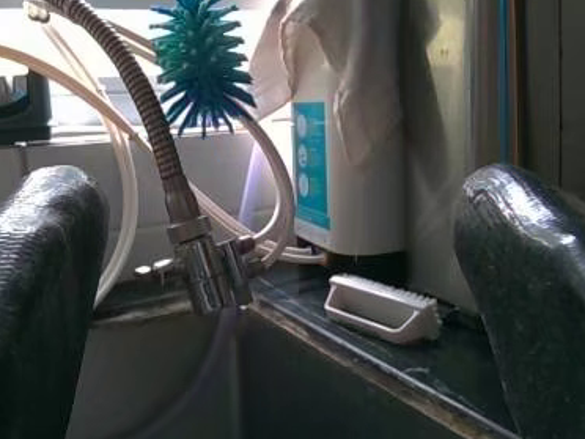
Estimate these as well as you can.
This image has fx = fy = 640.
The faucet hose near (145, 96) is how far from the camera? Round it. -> 34 centimetres.
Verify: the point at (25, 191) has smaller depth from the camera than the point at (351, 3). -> Yes.
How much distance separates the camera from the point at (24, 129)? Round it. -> 47 centimetres.
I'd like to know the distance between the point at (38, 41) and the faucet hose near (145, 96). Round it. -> 16 centimetres.
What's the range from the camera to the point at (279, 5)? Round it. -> 50 centimetres.
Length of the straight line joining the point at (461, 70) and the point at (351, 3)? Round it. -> 10 centimetres.
